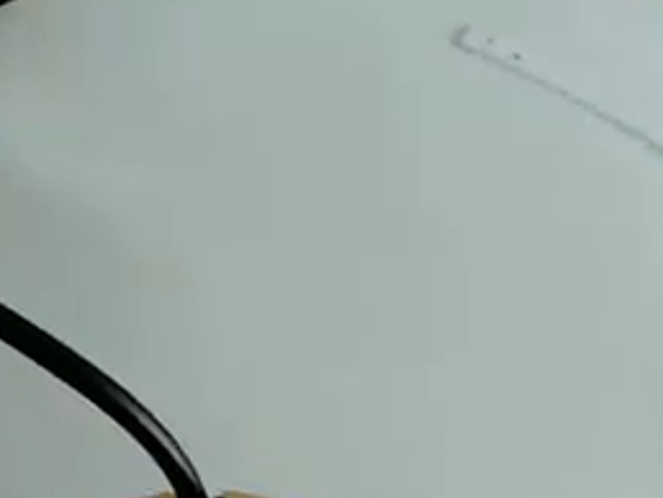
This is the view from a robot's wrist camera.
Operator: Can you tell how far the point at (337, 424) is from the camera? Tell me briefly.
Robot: Around 24.5 cm.
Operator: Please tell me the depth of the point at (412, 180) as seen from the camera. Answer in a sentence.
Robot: It's roughly 36.0 cm from the lens.
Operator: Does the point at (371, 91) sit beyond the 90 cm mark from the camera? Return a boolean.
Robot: False
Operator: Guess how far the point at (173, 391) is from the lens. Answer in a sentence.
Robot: The point at (173, 391) sits about 24.4 cm away.
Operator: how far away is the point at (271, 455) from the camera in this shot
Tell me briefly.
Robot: Depth: 23.1 cm.
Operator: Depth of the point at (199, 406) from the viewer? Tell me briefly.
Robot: Looks like 24.1 cm.
